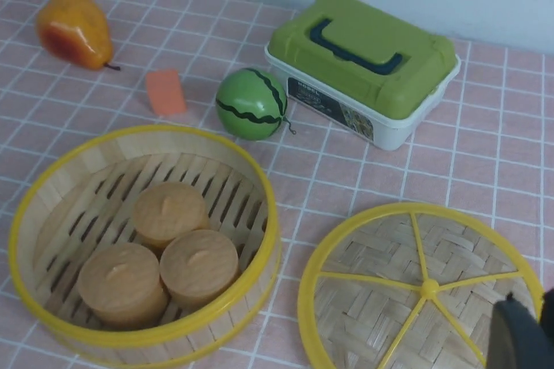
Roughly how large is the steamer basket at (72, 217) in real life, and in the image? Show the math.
Actual size ≈ 22.0 cm
Edge pixels: (9, 264), (278, 231)
Size in the image = √((278 - 9)² + (264 - 231)²) = 271 px
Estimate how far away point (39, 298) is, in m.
0.434
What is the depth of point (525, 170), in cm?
57.5
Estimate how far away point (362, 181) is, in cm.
56.3
